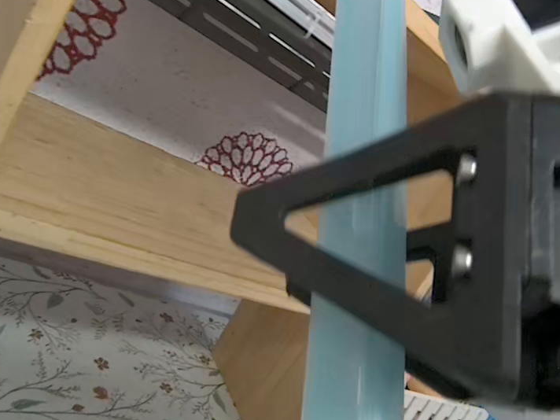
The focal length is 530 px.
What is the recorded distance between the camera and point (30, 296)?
0.575 metres

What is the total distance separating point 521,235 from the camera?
0.118 meters

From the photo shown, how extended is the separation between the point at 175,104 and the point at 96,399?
1.103ft

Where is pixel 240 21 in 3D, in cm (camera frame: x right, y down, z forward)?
(-4.2, -19.0, 55.9)

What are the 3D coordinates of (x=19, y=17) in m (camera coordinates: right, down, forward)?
(-0.128, -0.090, 0.267)

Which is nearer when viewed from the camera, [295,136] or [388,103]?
[388,103]

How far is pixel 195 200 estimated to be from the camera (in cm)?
48.4

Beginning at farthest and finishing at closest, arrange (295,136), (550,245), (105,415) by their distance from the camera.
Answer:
1. (295,136)
2. (105,415)
3. (550,245)

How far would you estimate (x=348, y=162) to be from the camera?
0.471ft

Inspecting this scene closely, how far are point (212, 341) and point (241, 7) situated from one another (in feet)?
1.282

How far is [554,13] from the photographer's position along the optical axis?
0.179m

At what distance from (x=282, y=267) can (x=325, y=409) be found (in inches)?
1.40

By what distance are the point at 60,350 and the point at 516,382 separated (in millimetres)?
512

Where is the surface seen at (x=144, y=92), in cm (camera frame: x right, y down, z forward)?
(-16.7, -13.9, 66.2)

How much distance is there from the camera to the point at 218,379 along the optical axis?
0.646 meters

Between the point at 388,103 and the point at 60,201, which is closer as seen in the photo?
the point at 388,103

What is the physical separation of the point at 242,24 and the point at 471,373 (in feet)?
1.653

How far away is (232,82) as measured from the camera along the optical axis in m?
0.697

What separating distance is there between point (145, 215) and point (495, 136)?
31.9 cm

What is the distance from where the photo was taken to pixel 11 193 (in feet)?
1.034

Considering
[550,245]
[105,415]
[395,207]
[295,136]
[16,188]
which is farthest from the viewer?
[295,136]

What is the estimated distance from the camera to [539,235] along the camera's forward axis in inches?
4.69

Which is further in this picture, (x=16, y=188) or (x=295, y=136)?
(x=295, y=136)
